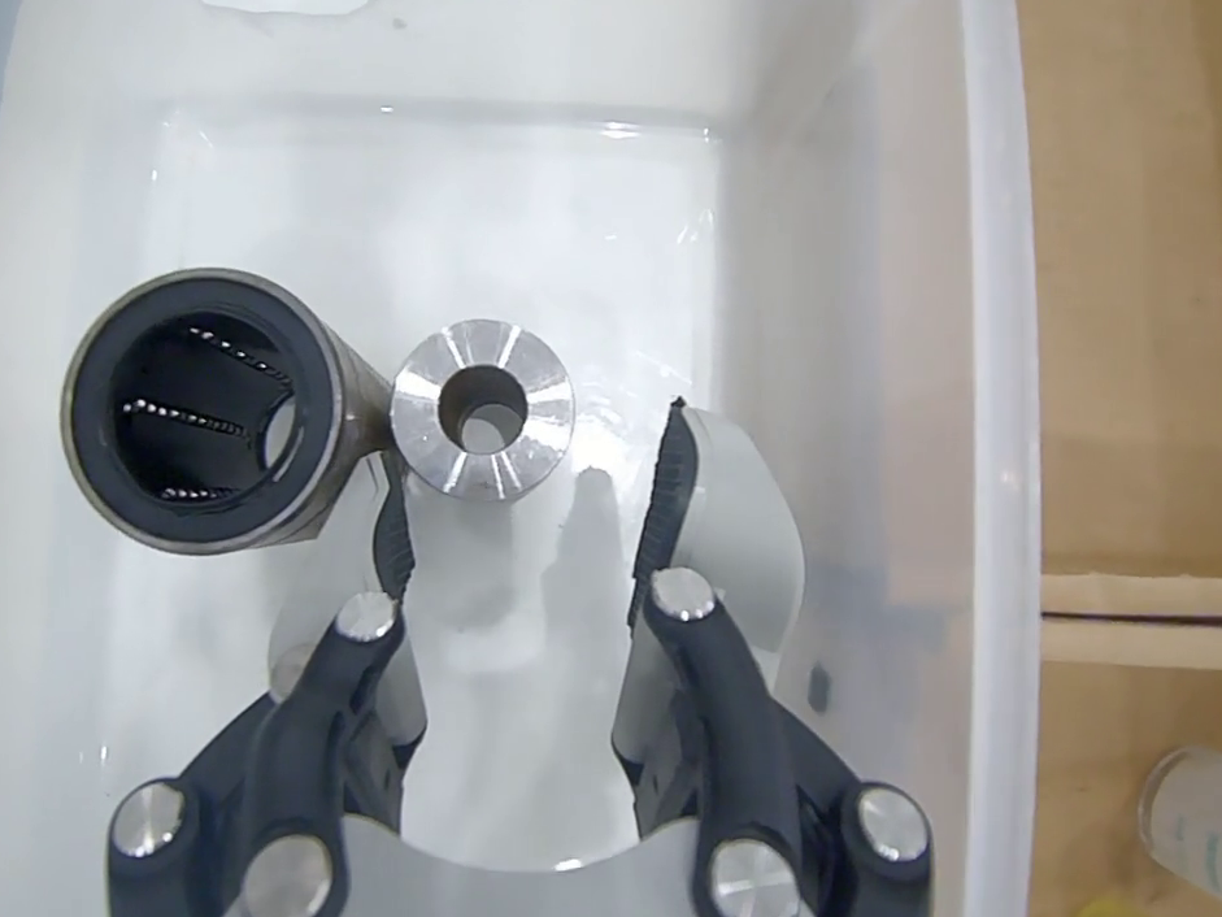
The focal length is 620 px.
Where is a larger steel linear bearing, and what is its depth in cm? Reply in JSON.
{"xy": [209, 411], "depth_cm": 14.3}
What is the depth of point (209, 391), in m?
0.14
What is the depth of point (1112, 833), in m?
0.17
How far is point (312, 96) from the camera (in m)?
0.18
